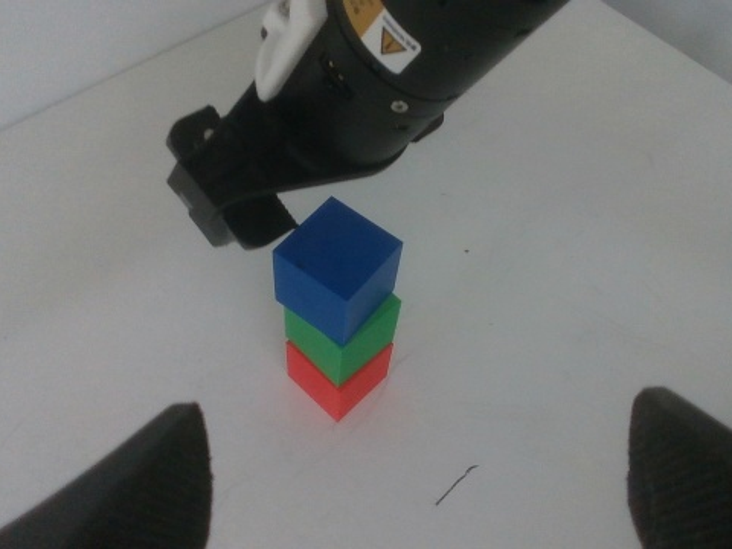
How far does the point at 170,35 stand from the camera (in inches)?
25.38

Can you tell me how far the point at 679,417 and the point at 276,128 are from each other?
213mm

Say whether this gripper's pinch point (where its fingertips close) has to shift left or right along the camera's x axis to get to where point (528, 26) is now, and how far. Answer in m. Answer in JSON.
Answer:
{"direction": "right", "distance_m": 0.039}

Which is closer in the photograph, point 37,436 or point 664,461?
point 664,461

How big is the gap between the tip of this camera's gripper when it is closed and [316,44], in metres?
0.17

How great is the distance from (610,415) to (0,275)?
47.6 centimetres

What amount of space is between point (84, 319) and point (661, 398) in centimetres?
50.1

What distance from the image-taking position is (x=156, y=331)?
530mm

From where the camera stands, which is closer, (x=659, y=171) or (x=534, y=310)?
(x=534, y=310)

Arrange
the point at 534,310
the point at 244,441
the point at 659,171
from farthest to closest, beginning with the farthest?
the point at 659,171 > the point at 534,310 > the point at 244,441

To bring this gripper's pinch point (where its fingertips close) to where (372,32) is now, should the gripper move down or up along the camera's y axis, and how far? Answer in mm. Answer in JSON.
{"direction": "up", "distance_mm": 107}

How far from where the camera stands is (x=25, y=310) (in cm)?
54.0

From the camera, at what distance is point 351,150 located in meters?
0.28

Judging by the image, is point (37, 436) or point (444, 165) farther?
point (444, 165)

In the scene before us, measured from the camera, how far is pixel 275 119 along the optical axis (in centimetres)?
27.9

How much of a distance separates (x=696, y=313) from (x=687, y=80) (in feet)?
0.94

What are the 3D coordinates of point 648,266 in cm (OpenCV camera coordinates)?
(23.6, -0.7, 56.4)

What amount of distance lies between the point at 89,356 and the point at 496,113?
0.42m

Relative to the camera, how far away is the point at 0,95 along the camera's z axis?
56.5 centimetres

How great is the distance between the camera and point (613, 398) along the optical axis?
0.50m

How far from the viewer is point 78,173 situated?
24.32 inches

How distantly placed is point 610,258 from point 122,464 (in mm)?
531

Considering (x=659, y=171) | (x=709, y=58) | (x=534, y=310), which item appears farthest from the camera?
(x=709, y=58)

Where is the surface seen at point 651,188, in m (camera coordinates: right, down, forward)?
(0.258, -0.078, 0.611)

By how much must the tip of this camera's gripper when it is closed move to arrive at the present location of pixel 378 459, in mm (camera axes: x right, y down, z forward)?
(-2, 98, 356)

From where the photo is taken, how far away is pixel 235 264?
1.852 feet

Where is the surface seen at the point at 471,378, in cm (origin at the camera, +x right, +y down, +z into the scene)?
(7.9, 7.8, 50.7)
